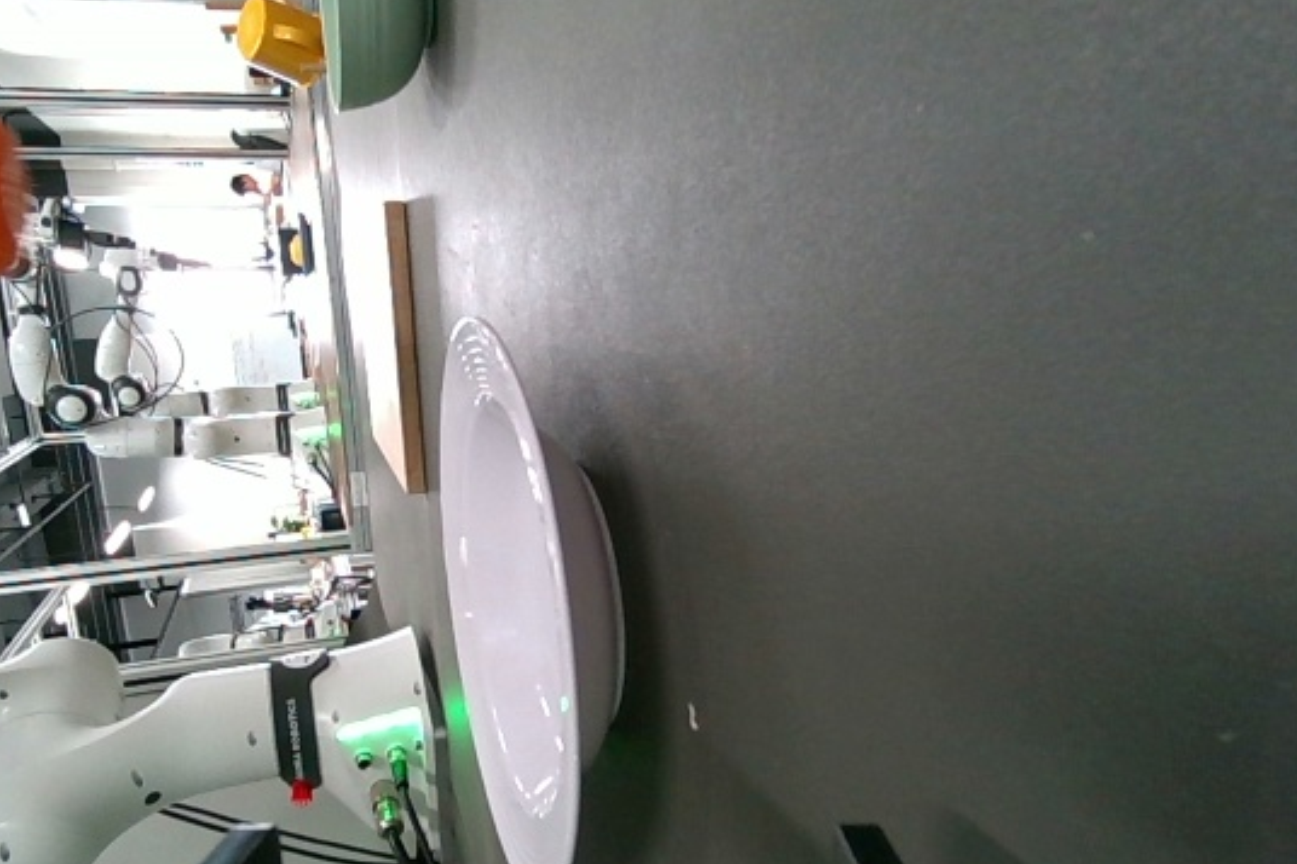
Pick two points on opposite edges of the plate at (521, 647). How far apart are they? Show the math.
True size ≈ 16.3 cm
Edges: (499, 340), (570, 862)
Apparent size = sqrt((570 - 499)^2 + (862 - 340)^2) = 527 px
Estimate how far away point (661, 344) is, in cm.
26.5
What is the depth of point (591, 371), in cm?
32.7
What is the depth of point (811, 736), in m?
0.206
